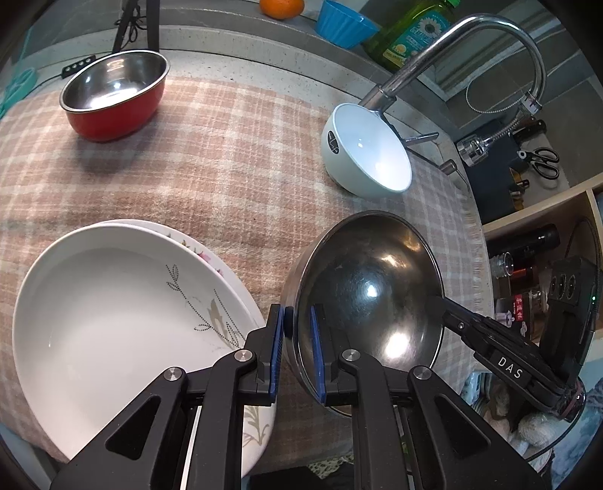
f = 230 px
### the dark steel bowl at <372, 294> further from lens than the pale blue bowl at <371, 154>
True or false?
False

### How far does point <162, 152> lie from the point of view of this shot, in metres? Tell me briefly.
Somewhere near 0.171m.

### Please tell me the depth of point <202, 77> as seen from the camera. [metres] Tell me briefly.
Somewhere near 0.250m.

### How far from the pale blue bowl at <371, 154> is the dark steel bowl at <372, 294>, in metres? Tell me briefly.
~0.162m

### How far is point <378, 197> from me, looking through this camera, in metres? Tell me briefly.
It's 0.215m away.

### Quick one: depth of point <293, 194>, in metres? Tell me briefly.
Roughly 0.218m.

